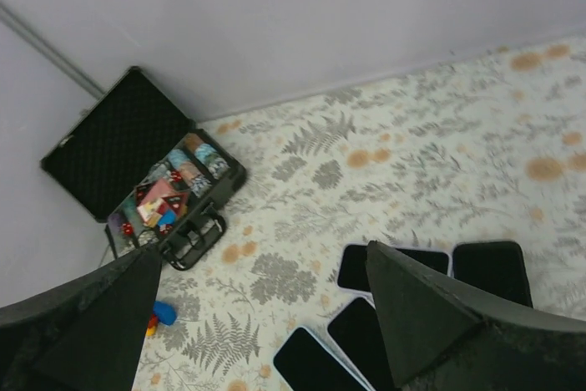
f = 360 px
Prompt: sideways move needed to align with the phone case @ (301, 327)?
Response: 5.4 cm to the right.

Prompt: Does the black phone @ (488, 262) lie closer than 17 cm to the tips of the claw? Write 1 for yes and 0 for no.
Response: 0

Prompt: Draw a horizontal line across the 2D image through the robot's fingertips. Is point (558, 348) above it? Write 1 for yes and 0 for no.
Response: 0.

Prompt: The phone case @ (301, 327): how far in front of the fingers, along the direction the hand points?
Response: 11.6 cm.

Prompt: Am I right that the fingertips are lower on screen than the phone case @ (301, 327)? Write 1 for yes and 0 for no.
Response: 0.

